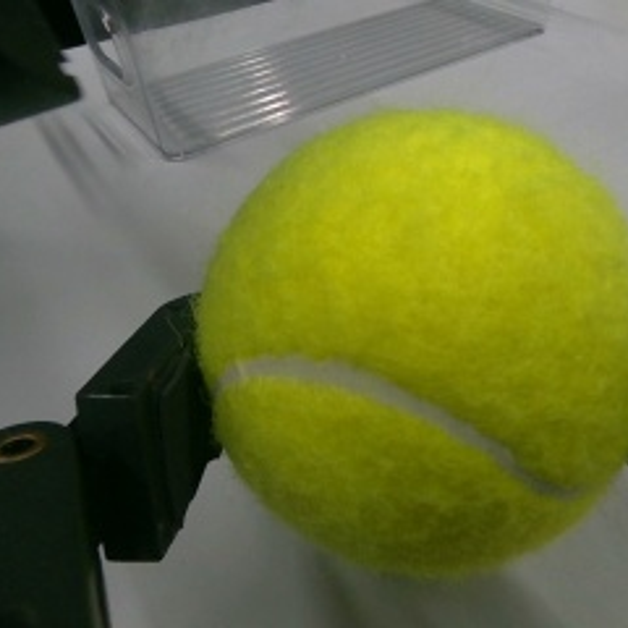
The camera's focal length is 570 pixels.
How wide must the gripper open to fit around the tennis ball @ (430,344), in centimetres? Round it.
It's about 5 cm across.
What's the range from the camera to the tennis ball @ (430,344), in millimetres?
Maybe 49 mm.
